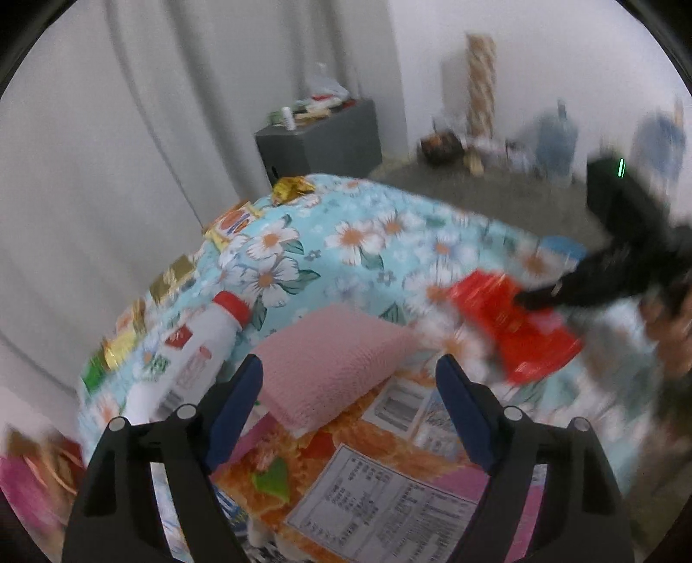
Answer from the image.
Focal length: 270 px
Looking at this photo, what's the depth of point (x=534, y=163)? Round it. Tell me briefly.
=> The distance from the camera to point (x=534, y=163) is 115 cm.
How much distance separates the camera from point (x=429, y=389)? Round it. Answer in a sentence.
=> Relative to the camera, point (x=429, y=389) sits at a depth of 17 cm.
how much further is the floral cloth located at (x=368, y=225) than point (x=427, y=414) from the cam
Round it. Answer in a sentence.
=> Along the optical axis, the floral cloth located at (x=368, y=225) is offset behind point (x=427, y=414) by 15 cm.
